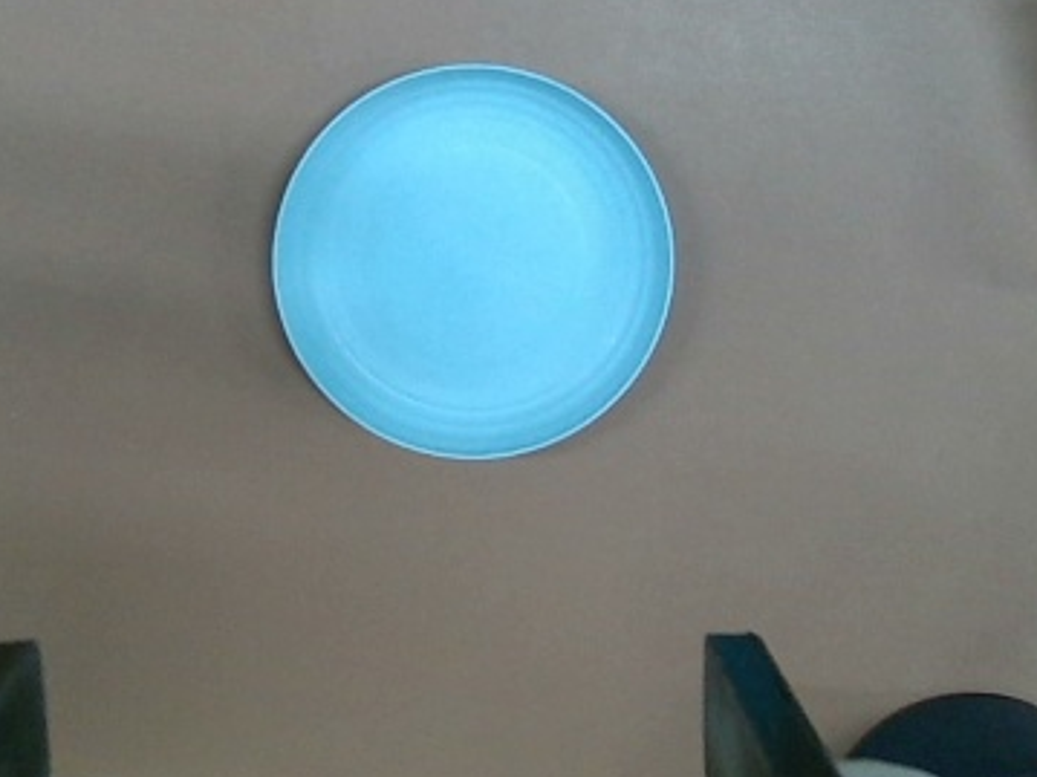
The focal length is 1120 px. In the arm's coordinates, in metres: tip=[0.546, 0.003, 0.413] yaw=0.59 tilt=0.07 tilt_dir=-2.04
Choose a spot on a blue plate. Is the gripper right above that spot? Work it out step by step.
Blue plate: at (475, 252)
Spot straight below the gripper: (470, 241)
Error right in the image ≈ 0.002 m
Error up in the image ≈ -0.005 m
Image right, in the arm's axes = (cos(yaw), sin(yaw)) = (cos(0.59), sin(0.59)) = (0.831, 0.556)
Image up, in the arm's axes = (-sin(yaw), cos(yaw)) = (-0.556, 0.831)
Move = error right · image right + error up · image up = 0.002 · (0.831, 0.556) + (-0.005) · (-0.556, 0.831) = (0.004, -0.003) m
Goal = tip + move = (0.546, 0.003) + (0.004, -0.003) = (0.550, 0.000) m
Length of the move = √(0.004² + (-0.003)²) = 0.005 m
Lined up (within 0.02 m)? 0.005 < 0.02, so yes
